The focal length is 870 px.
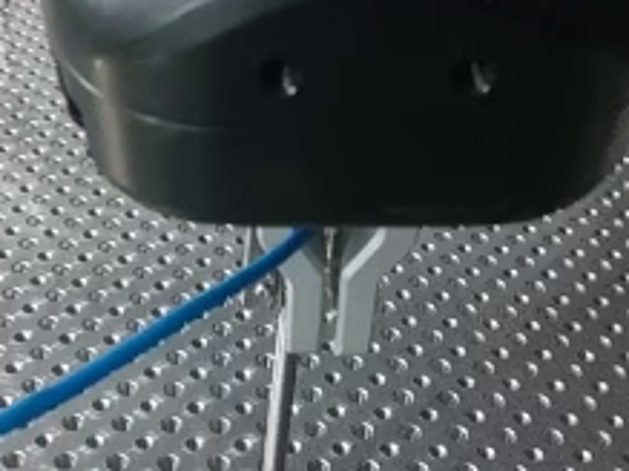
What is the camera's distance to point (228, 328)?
0.406 meters

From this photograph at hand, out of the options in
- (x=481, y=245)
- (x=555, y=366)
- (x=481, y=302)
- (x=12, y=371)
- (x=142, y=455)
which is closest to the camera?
(x=142, y=455)

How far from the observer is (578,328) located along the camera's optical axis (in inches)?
16.96

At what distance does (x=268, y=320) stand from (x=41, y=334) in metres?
0.105

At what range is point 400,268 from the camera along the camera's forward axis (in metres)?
0.456

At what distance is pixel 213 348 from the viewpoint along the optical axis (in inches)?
15.42

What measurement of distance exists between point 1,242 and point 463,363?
0.237 m

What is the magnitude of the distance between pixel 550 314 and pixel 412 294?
0.069 metres

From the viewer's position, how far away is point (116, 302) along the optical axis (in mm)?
410

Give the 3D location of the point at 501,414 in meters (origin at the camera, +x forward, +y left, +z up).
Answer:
(0.377, -0.080, -0.077)

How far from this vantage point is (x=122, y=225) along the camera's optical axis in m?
0.460

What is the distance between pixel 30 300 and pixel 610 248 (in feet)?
1.006

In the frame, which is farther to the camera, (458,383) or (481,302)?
(481,302)

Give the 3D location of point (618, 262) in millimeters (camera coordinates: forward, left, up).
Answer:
(477, -162, -15)

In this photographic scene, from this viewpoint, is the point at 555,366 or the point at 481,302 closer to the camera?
the point at 555,366

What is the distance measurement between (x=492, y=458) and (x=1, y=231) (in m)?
0.268

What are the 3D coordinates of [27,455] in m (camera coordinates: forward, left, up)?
(0.332, 0.112, -0.086)

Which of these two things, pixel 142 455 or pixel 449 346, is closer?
pixel 142 455

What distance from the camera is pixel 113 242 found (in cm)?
44.8

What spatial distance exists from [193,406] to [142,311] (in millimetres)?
64

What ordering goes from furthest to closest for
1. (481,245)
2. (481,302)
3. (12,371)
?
(481,245)
(481,302)
(12,371)

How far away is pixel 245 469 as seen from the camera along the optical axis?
0.338m

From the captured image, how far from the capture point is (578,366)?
0.407 meters
